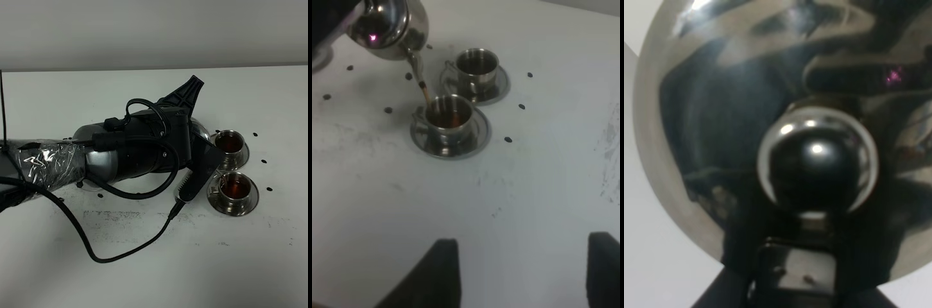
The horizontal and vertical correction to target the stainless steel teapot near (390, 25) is 11 cm to the left and 5 cm up.
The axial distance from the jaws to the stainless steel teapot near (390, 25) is 28 cm.
